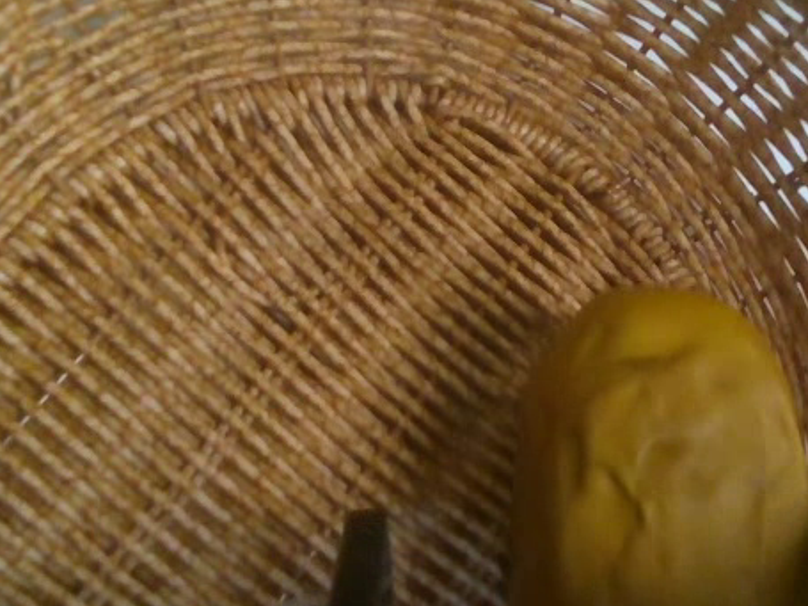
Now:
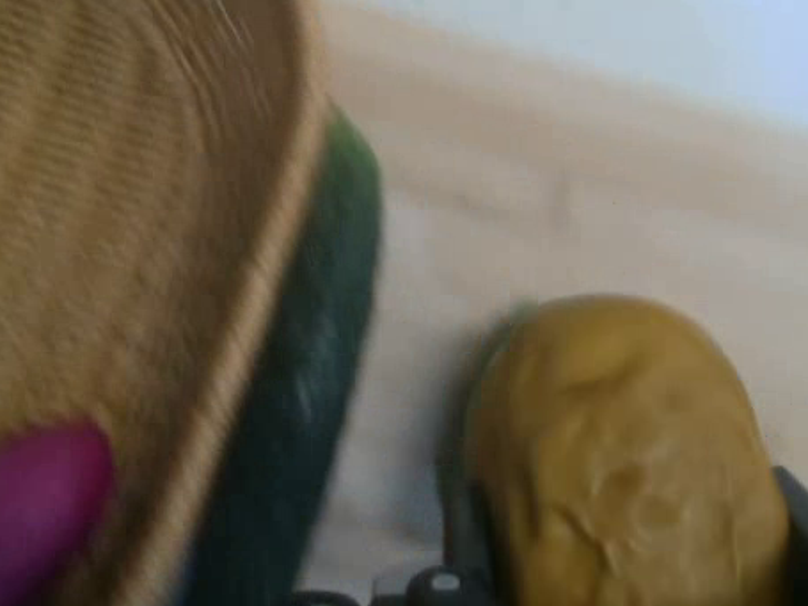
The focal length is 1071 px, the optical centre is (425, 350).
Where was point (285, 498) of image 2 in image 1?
out of view
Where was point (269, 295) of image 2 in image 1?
out of view
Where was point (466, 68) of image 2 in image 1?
out of view
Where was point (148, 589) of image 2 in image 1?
out of view
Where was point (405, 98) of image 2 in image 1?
out of view
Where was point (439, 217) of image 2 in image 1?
out of view
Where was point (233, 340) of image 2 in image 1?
out of view
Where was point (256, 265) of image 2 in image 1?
out of view
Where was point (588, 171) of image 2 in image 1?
out of view
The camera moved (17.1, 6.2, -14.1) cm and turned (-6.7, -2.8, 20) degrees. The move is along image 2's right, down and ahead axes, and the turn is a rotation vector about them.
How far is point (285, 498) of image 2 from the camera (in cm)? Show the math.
Same point in image 1: out of view, so can't triangulate
Depth ≈ 34.3 cm
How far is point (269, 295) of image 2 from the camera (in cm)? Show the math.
Same point in image 1: out of view, so can't triangulate
Depth ≈ 30.9 cm
